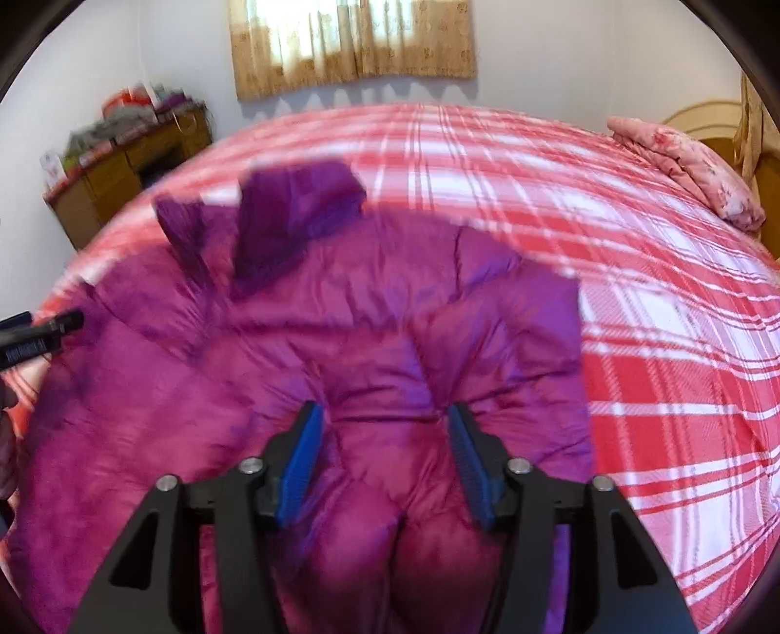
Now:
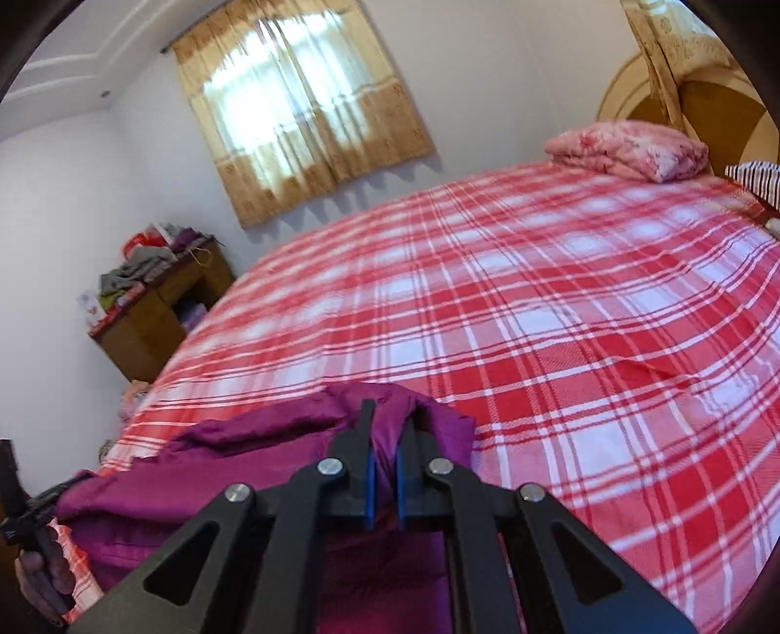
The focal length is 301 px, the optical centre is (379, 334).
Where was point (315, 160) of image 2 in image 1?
[343, 47]
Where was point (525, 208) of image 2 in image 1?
[598, 166]
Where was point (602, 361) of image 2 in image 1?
[726, 407]
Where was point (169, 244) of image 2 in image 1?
[154, 105]
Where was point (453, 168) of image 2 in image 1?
[489, 102]
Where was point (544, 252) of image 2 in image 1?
[641, 223]
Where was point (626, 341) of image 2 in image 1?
[738, 388]
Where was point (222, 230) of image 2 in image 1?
[216, 99]
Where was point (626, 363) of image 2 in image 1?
[740, 417]
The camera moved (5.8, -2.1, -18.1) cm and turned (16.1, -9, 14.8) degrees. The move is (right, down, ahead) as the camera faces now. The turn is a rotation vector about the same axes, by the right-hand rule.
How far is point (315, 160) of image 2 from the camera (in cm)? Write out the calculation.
In image 1: (343, 47)
Lens distortion: too large to triangulate
Depth ~ 171.8 cm
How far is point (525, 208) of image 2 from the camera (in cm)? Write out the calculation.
In image 1: (598, 166)
Lens distortion: too large to triangulate
Depth ~ 59.2 cm
